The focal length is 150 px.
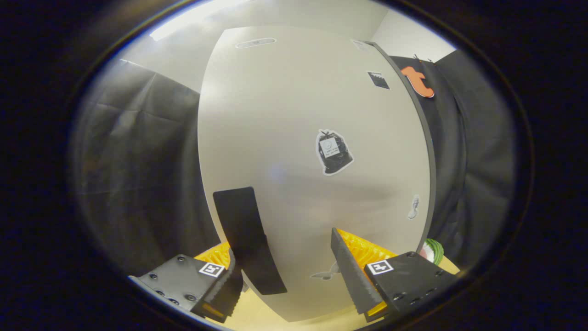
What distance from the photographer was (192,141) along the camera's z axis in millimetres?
703

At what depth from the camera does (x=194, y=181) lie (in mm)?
679

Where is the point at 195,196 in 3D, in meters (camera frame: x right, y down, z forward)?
(-0.552, 0.152, 0.669)

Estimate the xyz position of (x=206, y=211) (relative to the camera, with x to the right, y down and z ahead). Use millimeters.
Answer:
(-505, 255, 697)

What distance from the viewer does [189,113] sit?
0.686 meters

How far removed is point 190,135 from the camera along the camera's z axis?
0.694 m

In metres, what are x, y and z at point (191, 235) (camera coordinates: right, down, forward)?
(-0.562, 0.386, 0.573)

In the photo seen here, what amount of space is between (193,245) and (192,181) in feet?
1.326

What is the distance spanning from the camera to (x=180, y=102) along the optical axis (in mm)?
615

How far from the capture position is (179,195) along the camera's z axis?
588 mm

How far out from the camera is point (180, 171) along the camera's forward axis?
61.8 cm

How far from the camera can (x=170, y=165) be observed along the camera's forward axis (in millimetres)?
569

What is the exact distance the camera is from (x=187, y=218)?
59.0cm
